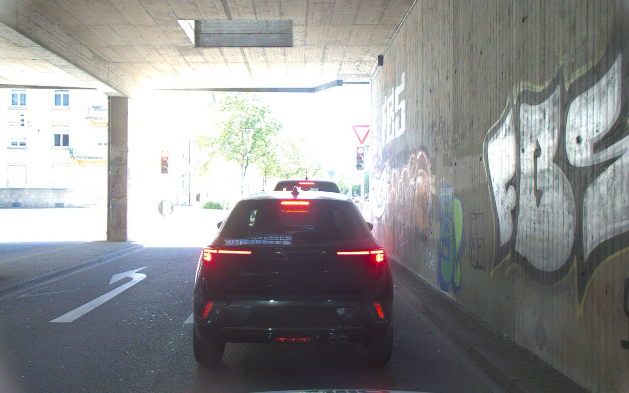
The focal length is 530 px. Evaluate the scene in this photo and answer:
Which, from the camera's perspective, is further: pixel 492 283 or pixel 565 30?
pixel 492 283

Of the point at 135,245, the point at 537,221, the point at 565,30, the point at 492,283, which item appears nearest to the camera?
the point at 565,30

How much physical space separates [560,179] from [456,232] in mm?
2996

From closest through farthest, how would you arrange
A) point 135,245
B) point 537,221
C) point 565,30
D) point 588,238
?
point 588,238 → point 565,30 → point 537,221 → point 135,245

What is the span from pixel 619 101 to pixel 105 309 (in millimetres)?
6218

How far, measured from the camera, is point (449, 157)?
7.74 metres

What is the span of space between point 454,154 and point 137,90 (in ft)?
38.1

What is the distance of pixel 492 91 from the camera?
606cm

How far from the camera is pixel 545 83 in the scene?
15.6 ft

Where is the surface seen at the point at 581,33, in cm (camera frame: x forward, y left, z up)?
(418, -207, 120)

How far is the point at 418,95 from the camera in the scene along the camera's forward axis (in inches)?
382

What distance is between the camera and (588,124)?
407 cm

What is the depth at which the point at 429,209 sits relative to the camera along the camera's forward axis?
8933mm

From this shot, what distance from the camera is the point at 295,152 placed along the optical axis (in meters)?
79.2

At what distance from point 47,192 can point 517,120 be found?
48916 millimetres

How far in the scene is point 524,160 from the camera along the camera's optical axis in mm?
5192

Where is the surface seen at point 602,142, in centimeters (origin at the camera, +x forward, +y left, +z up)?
(391, -209, 36)

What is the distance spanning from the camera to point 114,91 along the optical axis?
47.0 ft

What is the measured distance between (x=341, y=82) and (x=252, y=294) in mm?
13039

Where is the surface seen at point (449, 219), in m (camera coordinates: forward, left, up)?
(7.72, -1.90, -0.37)

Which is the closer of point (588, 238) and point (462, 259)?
point (588, 238)

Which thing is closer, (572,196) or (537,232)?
(572,196)

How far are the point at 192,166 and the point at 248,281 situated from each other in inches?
2306
